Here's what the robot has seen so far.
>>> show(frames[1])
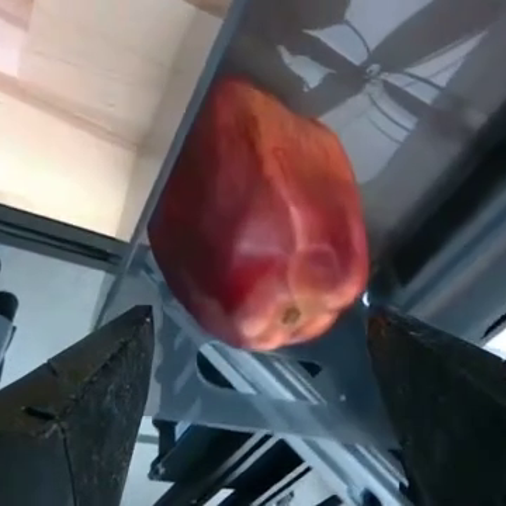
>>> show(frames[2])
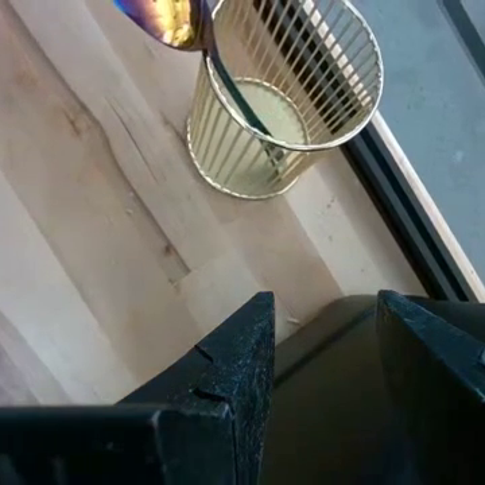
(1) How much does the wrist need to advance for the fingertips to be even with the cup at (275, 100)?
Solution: around 20.2 centimeters
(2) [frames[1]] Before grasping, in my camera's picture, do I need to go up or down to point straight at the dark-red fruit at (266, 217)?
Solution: up
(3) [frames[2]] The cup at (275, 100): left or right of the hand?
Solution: left
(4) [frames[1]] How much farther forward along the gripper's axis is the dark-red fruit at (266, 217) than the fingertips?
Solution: around 2.3 centimeters
